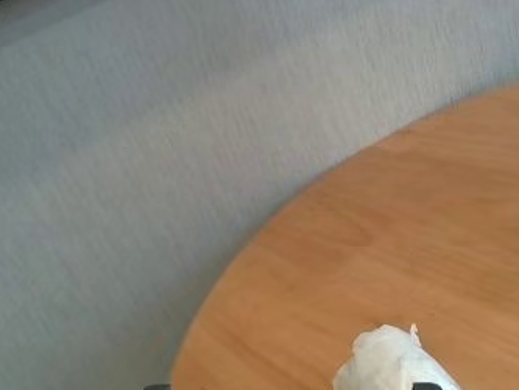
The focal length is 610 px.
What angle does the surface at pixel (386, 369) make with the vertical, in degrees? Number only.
80
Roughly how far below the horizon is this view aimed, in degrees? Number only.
27
